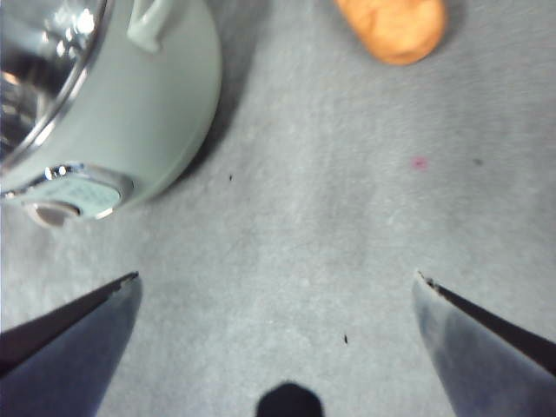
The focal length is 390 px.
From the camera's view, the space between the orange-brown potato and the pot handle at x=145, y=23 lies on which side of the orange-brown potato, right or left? left
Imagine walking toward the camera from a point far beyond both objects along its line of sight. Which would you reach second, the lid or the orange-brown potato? the orange-brown potato
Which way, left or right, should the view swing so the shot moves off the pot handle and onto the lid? left
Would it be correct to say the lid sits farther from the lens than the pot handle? yes
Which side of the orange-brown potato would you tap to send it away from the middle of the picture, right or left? left
